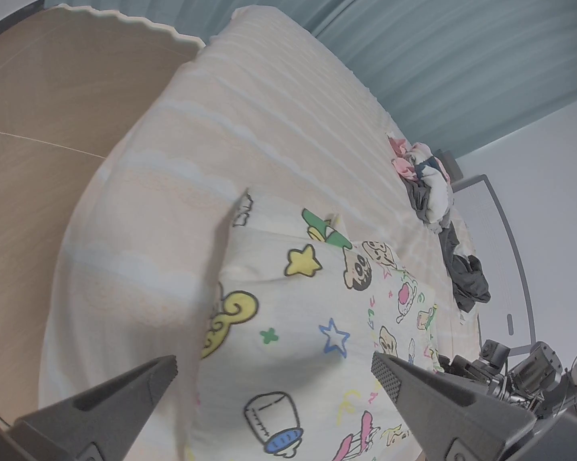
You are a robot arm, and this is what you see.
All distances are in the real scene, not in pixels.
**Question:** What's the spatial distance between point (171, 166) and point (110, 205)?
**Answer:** 5.1 cm

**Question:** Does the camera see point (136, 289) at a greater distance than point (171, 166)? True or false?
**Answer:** false

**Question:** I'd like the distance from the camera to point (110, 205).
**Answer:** 10.5 cm

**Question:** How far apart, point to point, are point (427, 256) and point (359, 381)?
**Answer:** 49.4 cm

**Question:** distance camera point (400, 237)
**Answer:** 36.8 cm

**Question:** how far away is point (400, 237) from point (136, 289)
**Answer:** 40.3 cm

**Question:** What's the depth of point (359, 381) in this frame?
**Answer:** 10.2 cm

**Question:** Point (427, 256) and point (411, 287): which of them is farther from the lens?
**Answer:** point (427, 256)

